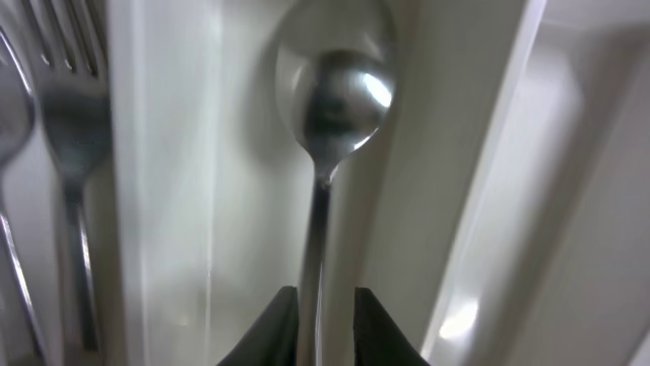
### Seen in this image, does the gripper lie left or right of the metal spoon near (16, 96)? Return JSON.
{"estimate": "right"}

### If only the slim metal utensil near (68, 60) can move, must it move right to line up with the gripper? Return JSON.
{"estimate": true}

